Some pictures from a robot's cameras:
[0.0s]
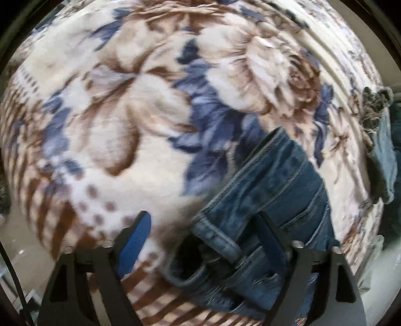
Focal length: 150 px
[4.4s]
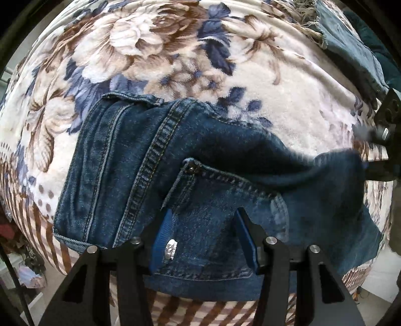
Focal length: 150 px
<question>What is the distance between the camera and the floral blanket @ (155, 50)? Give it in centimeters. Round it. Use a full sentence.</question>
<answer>The range from the camera to the floral blanket @ (155, 50) is 13 cm.</answer>
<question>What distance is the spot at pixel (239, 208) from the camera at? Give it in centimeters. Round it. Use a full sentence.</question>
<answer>From the lens, the spot at pixel (239, 208) is about 11 cm away.</answer>
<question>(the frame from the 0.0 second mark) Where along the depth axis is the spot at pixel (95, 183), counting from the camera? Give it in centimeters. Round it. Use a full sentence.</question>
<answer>Looking through the camera, the spot at pixel (95, 183) is about 11 cm away.</answer>
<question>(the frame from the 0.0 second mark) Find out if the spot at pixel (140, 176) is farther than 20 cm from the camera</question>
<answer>no</answer>
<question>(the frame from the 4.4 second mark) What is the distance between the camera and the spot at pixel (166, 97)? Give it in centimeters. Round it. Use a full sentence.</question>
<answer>The spot at pixel (166, 97) has a depth from the camera of 13 cm.</answer>
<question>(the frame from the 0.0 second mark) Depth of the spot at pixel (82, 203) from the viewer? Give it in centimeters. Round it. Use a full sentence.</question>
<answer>The estimated depth of the spot at pixel (82, 203) from the camera is 10 cm.</answer>
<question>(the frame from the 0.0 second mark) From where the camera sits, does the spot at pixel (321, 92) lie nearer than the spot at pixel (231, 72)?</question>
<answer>no</answer>
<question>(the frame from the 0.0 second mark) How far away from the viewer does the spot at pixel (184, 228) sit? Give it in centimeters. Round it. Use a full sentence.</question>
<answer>The scene depth at the spot at pixel (184, 228) is 13 cm.</answer>
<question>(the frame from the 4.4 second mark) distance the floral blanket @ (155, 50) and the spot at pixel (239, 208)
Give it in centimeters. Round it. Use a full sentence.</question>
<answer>The distance from the floral blanket @ (155, 50) to the spot at pixel (239, 208) is 18 cm.</answer>
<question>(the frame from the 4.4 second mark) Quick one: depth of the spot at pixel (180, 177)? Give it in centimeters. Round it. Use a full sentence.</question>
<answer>Measured from the camera, the spot at pixel (180, 177) is 11 cm away.</answer>
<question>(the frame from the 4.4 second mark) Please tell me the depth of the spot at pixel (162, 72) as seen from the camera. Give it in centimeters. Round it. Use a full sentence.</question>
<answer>The distance from the camera to the spot at pixel (162, 72) is 13 cm.</answer>
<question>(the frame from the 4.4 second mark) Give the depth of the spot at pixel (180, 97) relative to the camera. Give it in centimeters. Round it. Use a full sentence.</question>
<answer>The distance from the camera to the spot at pixel (180, 97) comes out to 13 cm.</answer>
